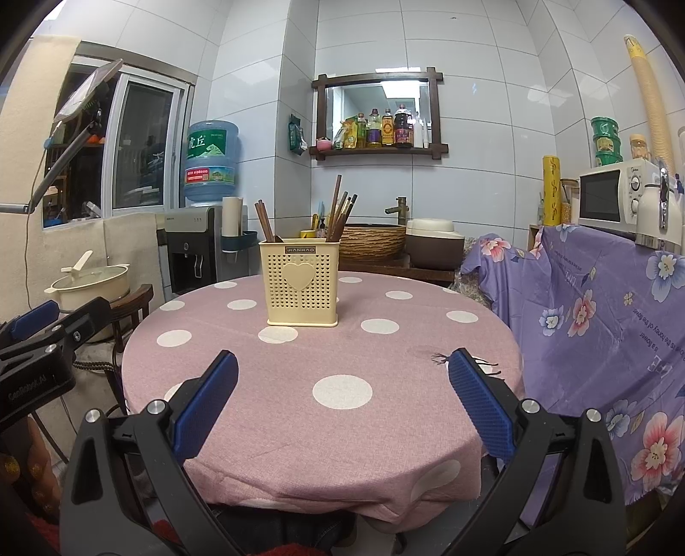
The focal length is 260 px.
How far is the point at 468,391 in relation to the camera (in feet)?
0.294

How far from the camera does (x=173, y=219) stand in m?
1.002

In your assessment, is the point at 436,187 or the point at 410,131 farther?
the point at 436,187

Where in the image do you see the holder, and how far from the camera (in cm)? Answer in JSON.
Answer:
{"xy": [302, 282], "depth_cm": 45.6}

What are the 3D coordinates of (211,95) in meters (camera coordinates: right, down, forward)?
(-0.771, -1.064, 1.130)

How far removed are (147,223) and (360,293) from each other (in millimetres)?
1043

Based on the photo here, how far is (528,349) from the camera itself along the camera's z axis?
740 millimetres

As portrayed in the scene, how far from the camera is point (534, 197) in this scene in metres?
1.131

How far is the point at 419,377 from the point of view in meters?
0.321

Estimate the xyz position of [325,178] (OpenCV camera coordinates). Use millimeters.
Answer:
(-105, -572, 1469)

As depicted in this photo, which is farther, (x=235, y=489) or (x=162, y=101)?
(x=162, y=101)

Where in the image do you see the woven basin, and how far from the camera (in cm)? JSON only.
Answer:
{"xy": [373, 242], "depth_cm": 105.2}

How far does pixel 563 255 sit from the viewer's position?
0.787 metres

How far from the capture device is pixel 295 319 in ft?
1.565

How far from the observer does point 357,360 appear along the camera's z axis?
367 millimetres

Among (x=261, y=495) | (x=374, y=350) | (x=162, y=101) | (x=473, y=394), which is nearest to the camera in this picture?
(x=473, y=394)

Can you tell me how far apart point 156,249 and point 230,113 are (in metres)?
0.807

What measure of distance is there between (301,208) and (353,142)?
0.466 meters

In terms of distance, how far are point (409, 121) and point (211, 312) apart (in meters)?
1.265
